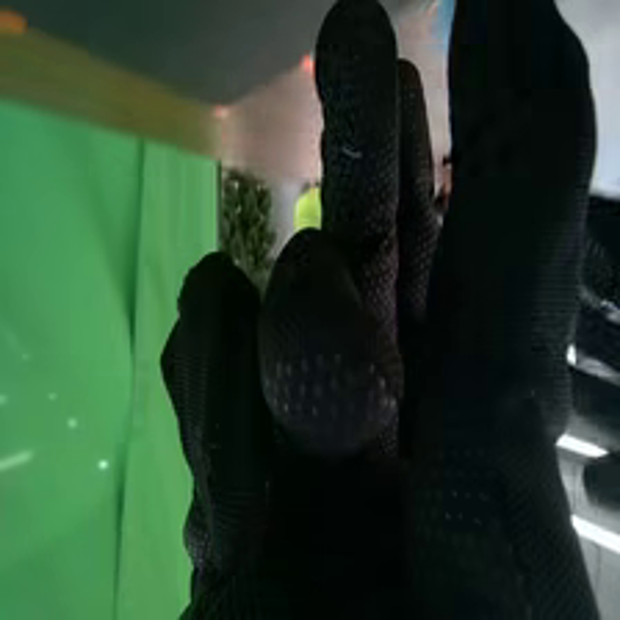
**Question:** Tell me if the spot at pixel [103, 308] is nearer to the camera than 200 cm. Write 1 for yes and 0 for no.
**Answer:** 1

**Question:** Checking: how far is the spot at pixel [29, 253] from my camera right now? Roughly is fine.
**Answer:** around 89 cm

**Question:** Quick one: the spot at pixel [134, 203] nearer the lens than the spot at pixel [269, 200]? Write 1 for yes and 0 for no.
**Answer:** 1

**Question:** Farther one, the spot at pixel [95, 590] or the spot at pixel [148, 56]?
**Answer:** the spot at pixel [95, 590]

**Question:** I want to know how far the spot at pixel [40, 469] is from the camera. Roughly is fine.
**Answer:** around 94 cm

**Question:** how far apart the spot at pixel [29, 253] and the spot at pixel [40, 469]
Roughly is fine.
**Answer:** around 37 cm

